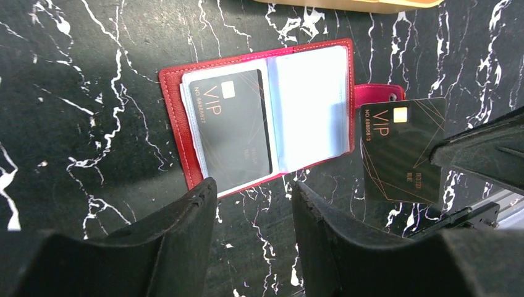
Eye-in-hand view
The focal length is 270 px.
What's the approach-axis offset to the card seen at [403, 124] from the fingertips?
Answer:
2.1in.
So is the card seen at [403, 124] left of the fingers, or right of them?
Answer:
Right.
